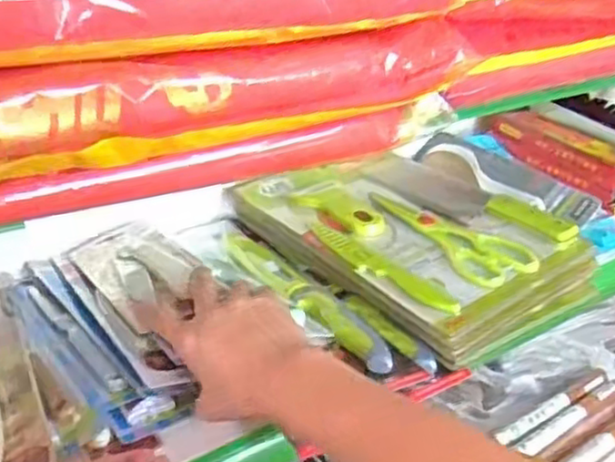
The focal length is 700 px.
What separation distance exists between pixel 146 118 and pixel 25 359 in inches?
12.89

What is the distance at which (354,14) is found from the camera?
1.007ft

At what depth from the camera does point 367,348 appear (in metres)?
0.55

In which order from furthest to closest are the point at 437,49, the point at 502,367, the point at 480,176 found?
the point at 502,367, the point at 480,176, the point at 437,49

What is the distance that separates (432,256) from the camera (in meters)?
0.65

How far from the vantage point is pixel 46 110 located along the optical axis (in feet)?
0.84

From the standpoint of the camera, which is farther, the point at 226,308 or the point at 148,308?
the point at 148,308

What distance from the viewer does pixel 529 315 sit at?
0.65m

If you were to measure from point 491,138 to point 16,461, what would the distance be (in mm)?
669

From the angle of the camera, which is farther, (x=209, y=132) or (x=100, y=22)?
(x=209, y=132)

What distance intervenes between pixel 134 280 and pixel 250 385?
191 mm

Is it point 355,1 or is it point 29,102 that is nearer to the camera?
point 29,102

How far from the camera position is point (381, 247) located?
669mm

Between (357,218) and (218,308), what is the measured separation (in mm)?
237

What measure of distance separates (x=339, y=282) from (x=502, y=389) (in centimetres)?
36.9

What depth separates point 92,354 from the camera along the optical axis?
549 mm

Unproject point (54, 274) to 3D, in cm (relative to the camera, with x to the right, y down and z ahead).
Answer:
(-22.9, 4.0, 65.4)

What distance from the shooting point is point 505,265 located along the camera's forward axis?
2.022 feet

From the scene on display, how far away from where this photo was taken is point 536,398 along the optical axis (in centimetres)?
99.5

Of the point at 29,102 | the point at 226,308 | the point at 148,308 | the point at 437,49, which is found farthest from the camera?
the point at 148,308

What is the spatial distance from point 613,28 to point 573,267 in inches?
10.17

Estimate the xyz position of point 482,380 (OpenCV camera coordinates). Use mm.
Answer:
(225, 191, 883)

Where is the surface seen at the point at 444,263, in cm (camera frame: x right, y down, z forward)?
(12.6, 3.0, 63.7)
